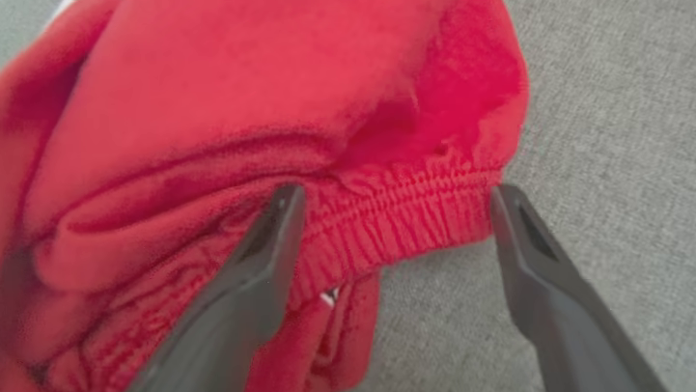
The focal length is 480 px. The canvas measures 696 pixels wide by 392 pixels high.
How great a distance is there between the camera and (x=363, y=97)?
0.314 ft

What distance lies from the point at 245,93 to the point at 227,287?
0.121 ft

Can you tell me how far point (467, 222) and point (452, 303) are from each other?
0.025m

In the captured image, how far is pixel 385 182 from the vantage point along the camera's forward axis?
104 mm

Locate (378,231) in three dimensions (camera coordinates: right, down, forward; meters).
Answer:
(0.007, 0.008, 0.103)

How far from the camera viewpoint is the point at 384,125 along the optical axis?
0.106 metres

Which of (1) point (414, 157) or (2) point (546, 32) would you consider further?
(2) point (546, 32)

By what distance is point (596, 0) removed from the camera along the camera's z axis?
0.137m

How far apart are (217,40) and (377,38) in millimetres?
33

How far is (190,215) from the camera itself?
3.63 inches

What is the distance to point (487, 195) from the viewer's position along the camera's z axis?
10.6cm

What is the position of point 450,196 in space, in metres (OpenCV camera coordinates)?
(0.023, 0.000, 0.104)

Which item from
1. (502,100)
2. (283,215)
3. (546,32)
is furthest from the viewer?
(546,32)

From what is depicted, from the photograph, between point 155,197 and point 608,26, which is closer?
point 155,197

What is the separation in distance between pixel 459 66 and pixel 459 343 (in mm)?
68

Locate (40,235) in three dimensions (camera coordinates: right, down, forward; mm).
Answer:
(-57, 7, 93)

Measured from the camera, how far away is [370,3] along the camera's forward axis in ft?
0.330

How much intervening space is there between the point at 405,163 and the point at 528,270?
4.1 centimetres

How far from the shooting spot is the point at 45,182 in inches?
3.55

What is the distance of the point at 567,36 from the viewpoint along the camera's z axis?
13.5 centimetres

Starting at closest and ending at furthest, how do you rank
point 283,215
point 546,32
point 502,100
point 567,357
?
point 567,357
point 283,215
point 502,100
point 546,32

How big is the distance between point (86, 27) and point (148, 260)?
0.169ft

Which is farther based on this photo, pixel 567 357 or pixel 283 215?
pixel 283 215
